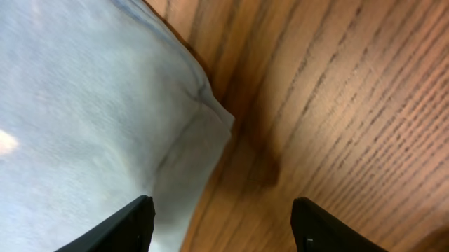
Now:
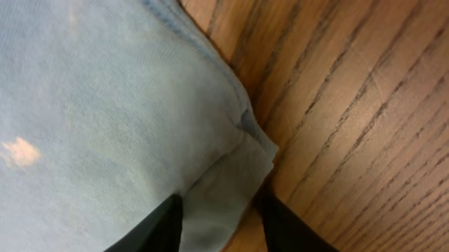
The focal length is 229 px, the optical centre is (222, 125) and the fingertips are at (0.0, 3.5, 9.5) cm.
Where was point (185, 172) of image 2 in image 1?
[155, 148]
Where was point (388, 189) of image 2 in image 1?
[334, 149]
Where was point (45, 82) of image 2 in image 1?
[16, 72]
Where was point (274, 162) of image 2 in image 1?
[233, 130]
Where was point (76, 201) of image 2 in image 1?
[58, 184]
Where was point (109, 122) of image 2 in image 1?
[81, 105]
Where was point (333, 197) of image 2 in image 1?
[289, 162]
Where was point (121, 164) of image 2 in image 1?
[97, 145]
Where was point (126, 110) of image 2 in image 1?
[97, 93]
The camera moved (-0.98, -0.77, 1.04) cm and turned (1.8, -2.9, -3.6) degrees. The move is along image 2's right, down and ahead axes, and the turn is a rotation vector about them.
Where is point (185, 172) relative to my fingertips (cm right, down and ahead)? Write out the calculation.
Same point in image 1: (155, 148)
Lens distortion: small
Without the rotation = (155, 148) rotated by (-1.8, 2.9, 3.6) degrees = (166, 151)
Parallax in y = 151 - 172 = -21 px
Pixels from centre = 151 - 125 = 26 px
Depth = (focal length · move down - pixels from centre · move ahead) / parallax = (229 · (-0.77) - 26 · 1.04) / (-21) = (-176.33 - 27.04) / (-21) = -203.37 / (-21) = 9.7 cm
Right of the camera = (x - centre x) · depth / focal length = (185 - 222) · 9.7 / 229 = -1.6 cm
Down from the camera = (y - centre y) · depth / focal length = (172 - 125) · 9.7 / 229 = 2.0 cm
From the fingertips = (right, down, depth) - fingertips = (-1.6, 2.0, 9.7) - (0.0, 3.5, 9.5) = (-1.6, -1.5, 0.2) cm
Would closing now pinch that exact spot? maybe
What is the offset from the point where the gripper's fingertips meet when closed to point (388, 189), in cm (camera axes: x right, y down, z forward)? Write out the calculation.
Same point in image 1: (334, 149)
Lens distortion: small
Without the rotation = (334, 149) rotated by (-1.8, 2.9, 3.6) degrees = (347, 165)
Parallax in x = 347 - 388 = -41 px
Pixels from centre = 347 - 222 = 125 px
Depth = (focal length · move right - pixels from centre · move ahead) / parallax = (229 · (-0.98) - 125 · 1.04) / (-41) = (-224.42 - 130) / (-41) = -354.42 / (-41) = 8.6 cm
Right of the camera ≈ 6.4 cm
Down from the camera ≈ 2.5 cm
From the fingertips = (right, down, depth) - fingertips = (6.4, 2.5, 8.6) - (0.0, 3.5, 9.5) = (6.4, -1.0, -0.9) cm
Would closing now pinch that exact spot? no
